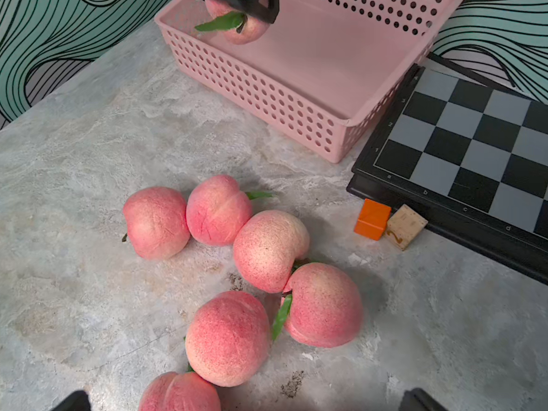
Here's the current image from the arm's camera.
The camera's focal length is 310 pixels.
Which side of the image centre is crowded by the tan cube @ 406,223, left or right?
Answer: Right
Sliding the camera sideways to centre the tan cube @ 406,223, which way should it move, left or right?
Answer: Right
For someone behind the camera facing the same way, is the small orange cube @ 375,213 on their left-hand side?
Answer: No
